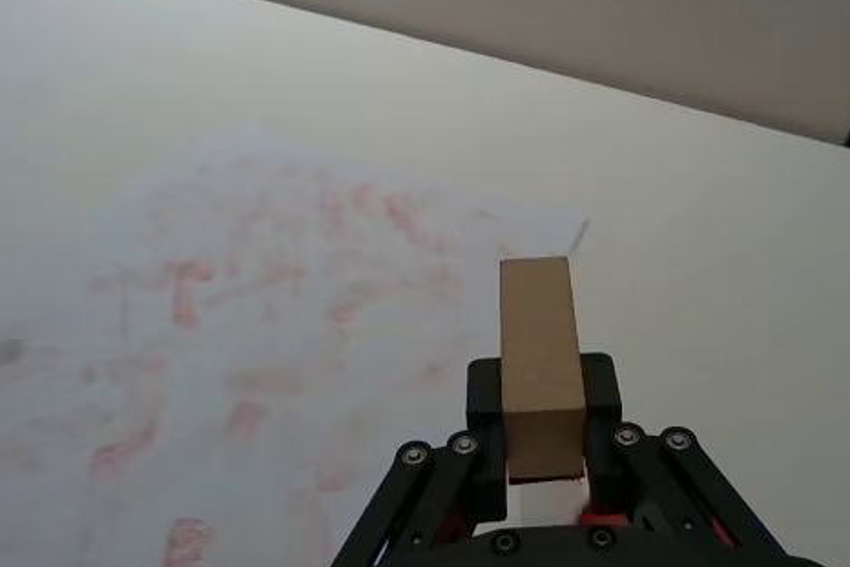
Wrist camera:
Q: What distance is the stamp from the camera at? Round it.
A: Approx. 0.16 m
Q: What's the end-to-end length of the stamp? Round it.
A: Approx. 0.05 m
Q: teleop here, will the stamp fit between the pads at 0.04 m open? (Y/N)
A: Y
